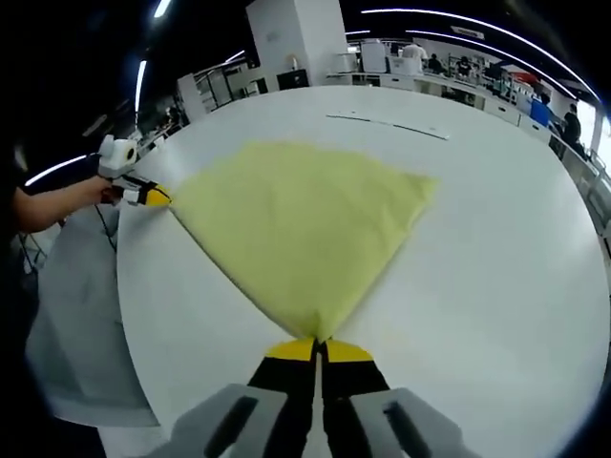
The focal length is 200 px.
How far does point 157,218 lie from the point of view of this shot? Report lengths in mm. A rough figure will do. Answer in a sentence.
I'd estimate 271 millimetres.
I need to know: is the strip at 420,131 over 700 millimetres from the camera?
No.
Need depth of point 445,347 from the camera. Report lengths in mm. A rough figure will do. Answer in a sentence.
Its depth is about 102 millimetres.
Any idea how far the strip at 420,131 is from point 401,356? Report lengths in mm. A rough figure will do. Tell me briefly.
~393 millimetres
